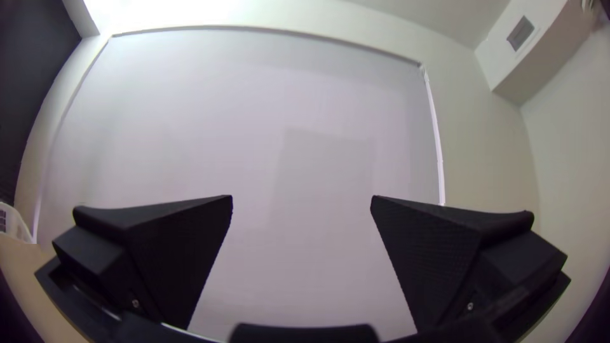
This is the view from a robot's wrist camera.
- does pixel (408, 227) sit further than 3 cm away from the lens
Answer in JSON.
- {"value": true}
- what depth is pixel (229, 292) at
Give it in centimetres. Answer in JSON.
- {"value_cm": 51.5}
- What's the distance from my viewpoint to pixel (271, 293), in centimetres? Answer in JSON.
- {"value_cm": 52.8}
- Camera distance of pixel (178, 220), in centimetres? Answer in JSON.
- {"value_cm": 6.0}
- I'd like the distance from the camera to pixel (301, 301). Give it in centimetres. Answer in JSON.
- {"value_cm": 52.5}
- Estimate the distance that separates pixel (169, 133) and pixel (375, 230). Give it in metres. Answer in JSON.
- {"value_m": 0.789}
